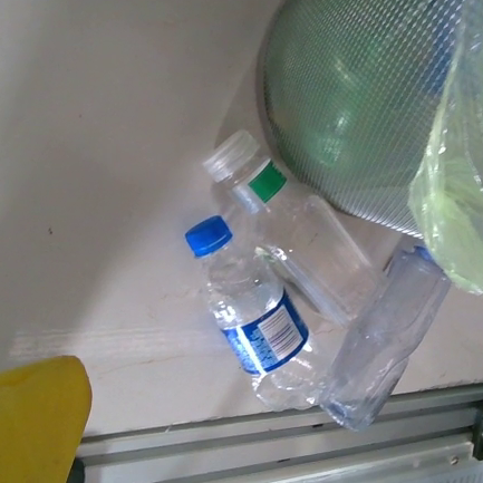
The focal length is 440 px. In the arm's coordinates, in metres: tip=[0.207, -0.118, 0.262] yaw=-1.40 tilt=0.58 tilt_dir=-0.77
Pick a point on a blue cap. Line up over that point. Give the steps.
Blue cap: at (208, 234)
Spot straight below the gripper: (142, 230)
Offset right in the image ≈ 0.040 m
Offset up in the image ≈ -0.003 m
Image right, in the arm's axes = (cos(yaw), sin(yaw)) = (cos(-1.40), sin(-1.40)) = (0.170, -0.985)
Image up, in the arm's axes = (-sin(yaw), cos(yaw)) = (0.985, 0.170)
Move = offset right × image right + offset up × image up = 0.040 × (0.170, -0.985) + (-0.003) × (0.985, 0.170) = (0.004, -0.040) m
New position = tip + move = (0.207, -0.118) + (0.004, -0.040) = (0.211, -0.158) m
Length of the move = √(0.004² + (-0.040)²) = 0.040 m
Already lined up (within 0.02 m)? 0.040 ≥ 0.02, so no
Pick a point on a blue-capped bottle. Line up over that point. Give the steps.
Blue-capped bottle: at (250, 305)
Spot straight below the gripper: (142, 230)
Offset right in the image ≈ 0.065 m
Offset up in the image ≈ -0.053 m
Image right, in the arm's axes = (cos(yaw), sin(yaw)) = (cos(-1.40), sin(-1.40)) = (0.170, -0.985)
Image up, in the arm's axes = (-sin(yaw), cos(yaw)) = (0.985, 0.170)
Move = offset right × image right + offset up × image up = 0.065 × (0.170, -0.985) + (-0.053) × (0.985, 0.170) = (-0.041, -0.073) m
New position = tip + move = (0.207, -0.118) + (-0.041, -0.073) = (0.166, -0.191) m
Length of the move = √((-0.041)² + (-0.073)²) = 0.084 m
Already lined up (within 0.02 m)? 0.084 ≥ 0.02, so no
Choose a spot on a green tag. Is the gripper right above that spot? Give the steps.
Green tag: at (268, 182)
Spot straight below the gripper: (142, 230)
Offset right in the image ≈ 0.082 m
Offset up in the image ≈ 0.033 m
Image right, in the arm's axes = (cos(yaw), sin(yaw)) = (cos(-1.40), sin(-1.40)) = (0.170, -0.985)
Image up, in the arm's axes = (-sin(yaw), cos(yaw)) = (0.985, 0.170)
Move = offset right × image right + offset up × image up = 0.082 × (0.170, -0.985) + 0.033 × (0.985, 0.170) = (0.046, -0.075) m
New position = tip + move = (0.207, -0.118) + (0.046, -0.075) = (0.253, -0.193) m
Length of the move = √(0.046² + (-0.075)²) = 0.088 m
Lined up (within 0.02 m)? 0.088 ≥ 0.02, so no
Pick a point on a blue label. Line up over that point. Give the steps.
Blue label: at (268, 343)
Spot straight below the gripper: (142, 230)
Offset right in the image ≈ 0.074 m
Offset up in the image ≈ -0.080 m
Image right, in the arm's axes = (cos(yaw), sin(yaw)) = (cos(-1.40), sin(-1.40)) = (0.170, -0.985)
Image up, in the arm's axes = (-sin(yaw), cos(yaw)) = (0.985, 0.170)
Move = offset right × image right + offset up × image up = 0.074 × (0.170, -0.985) + (-0.080) × (0.985, 0.170) = (-0.066, -0.086) m
New position = tip + move = (0.207, -0.118) + (-0.066, -0.086) = (0.141, -0.204) m
Length of the move = √((-0.066)² + (-0.086)²) = 0.108 m
Already lined up (within 0.02 m)? 0.108 ≥ 0.02, so no
